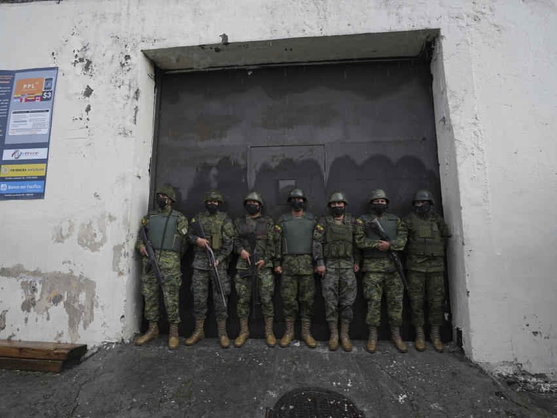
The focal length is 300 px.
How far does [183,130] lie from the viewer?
5.31m

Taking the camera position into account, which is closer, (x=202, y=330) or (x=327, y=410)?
(x=327, y=410)

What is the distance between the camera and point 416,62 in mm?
5258

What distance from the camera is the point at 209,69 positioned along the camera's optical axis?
214 inches

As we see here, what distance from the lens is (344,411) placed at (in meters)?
3.05

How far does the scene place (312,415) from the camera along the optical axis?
2991mm

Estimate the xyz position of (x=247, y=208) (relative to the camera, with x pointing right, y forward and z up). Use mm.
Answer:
(-485, 4633, 18)

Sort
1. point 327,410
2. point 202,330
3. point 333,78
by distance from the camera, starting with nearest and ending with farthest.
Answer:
point 327,410 → point 202,330 → point 333,78

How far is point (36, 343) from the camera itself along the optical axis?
3.98m

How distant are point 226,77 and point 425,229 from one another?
4213mm

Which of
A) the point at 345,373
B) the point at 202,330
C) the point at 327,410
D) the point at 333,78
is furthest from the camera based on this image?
the point at 333,78

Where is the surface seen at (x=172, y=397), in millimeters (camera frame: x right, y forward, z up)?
(-1169, 3219, -2061)

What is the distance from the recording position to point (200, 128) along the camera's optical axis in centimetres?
529

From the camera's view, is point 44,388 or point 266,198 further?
point 266,198

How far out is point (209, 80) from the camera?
5.44 meters

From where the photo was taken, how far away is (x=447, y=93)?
14.9 feet

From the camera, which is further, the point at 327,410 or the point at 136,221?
the point at 136,221

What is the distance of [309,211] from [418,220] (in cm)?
160

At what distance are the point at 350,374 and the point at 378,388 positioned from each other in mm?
339

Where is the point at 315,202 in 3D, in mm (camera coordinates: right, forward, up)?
(608, 4954, 116)

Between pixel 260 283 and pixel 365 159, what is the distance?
2646 mm

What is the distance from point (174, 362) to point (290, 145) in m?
3.69

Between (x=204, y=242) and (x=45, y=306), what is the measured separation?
99.0 inches
